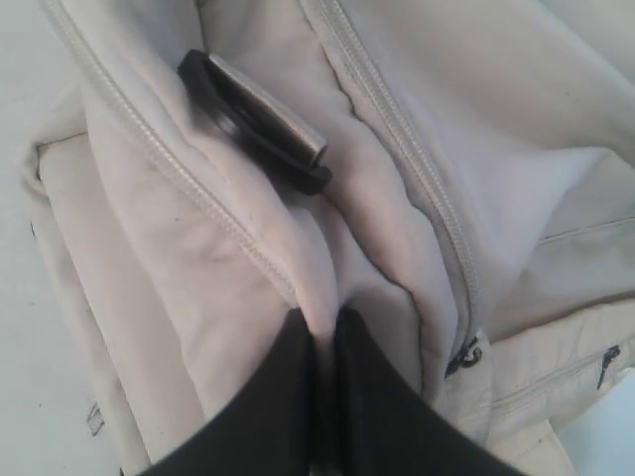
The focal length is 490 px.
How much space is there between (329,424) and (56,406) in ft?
0.662

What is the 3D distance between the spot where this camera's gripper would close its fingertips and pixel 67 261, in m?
0.172

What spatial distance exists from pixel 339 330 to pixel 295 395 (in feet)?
0.083

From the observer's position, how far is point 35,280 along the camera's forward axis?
0.251 m

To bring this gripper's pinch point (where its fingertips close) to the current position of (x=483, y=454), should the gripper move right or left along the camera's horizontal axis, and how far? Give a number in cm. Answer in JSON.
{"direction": "right", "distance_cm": 2.0}

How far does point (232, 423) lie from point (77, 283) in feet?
0.650

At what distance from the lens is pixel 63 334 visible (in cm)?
25.2

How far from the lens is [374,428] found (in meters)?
0.070

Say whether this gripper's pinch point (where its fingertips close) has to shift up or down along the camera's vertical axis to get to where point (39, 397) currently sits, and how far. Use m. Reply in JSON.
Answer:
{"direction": "down", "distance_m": 0.058}

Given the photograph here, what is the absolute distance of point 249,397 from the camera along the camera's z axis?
0.080 m

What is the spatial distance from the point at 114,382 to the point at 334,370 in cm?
18.2

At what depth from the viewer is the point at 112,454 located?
10.02 inches

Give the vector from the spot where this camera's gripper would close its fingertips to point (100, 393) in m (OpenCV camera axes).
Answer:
(-0.106, 0.054, 0.121)

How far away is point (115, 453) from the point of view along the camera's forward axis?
0.254 meters

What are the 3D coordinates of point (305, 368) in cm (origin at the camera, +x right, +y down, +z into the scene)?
(-0.2, 2.8, 8.9)

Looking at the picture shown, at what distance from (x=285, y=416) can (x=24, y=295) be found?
0.224 m

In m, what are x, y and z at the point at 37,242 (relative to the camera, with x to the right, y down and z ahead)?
(-0.142, 0.013, 0.251)

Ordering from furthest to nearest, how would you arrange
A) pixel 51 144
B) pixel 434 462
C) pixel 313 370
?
pixel 51 144 → pixel 313 370 → pixel 434 462

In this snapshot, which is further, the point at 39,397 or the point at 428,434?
the point at 39,397

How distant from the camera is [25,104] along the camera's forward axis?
266 mm

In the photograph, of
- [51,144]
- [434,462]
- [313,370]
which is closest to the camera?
[434,462]

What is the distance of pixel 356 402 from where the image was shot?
78 mm

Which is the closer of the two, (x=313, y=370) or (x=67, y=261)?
(x=313, y=370)

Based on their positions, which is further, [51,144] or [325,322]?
[51,144]

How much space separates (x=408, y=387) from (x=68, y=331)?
8.68 inches

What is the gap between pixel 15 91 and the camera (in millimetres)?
265

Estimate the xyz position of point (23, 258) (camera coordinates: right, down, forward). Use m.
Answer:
(-0.148, 0.021, 0.250)
